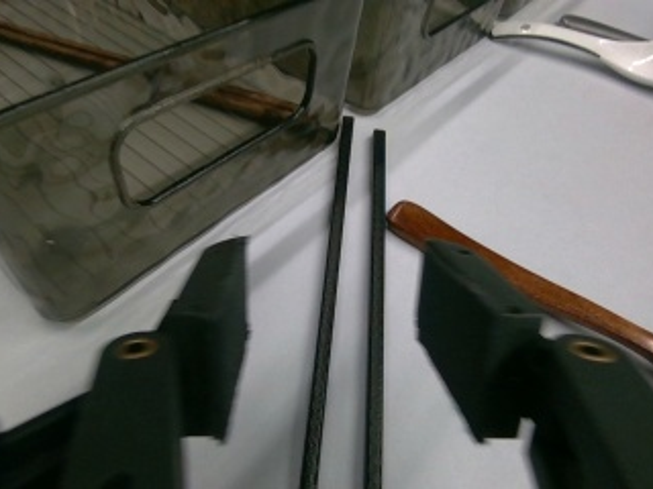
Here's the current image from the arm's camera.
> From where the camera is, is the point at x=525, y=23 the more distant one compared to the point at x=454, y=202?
yes
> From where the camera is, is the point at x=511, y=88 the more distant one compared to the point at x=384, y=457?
yes
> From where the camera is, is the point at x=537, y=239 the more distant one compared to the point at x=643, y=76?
no
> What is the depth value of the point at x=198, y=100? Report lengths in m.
The point at x=198, y=100 sits about 0.219 m away.
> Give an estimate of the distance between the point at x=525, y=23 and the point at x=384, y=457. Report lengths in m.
It comes to 0.296 m.
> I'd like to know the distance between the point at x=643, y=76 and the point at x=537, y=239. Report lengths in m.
The distance is about 0.167 m.
